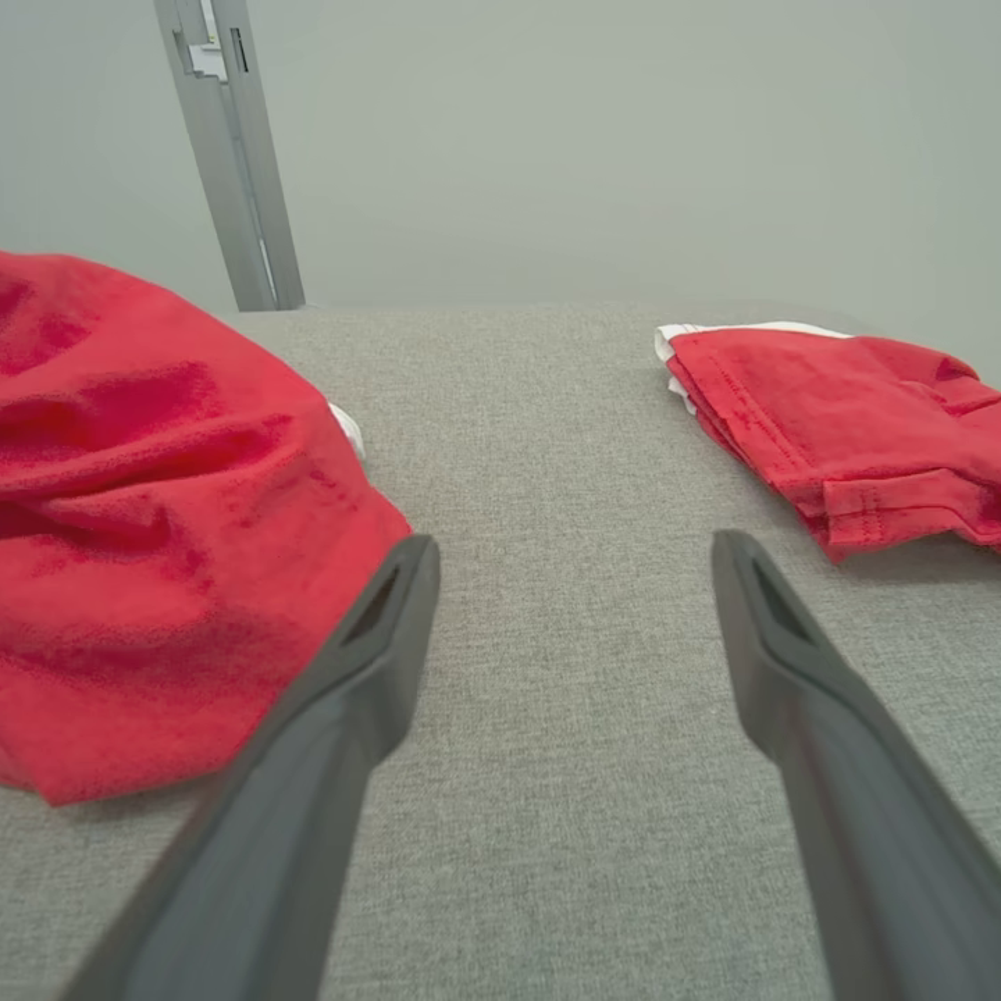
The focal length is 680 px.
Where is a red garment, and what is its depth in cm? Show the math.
Location: (78, 474)
Opposite edges: (34, 256), (34, 788)
Size in the image = 788 - 256 = 532 px
Actual size ≈ 13.9 cm
Depth = focal length × actual size / size in the image = 680 × 13.9 / 532 = 17.8 cm
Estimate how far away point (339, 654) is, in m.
0.09
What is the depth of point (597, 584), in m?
0.25
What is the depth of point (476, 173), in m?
0.66
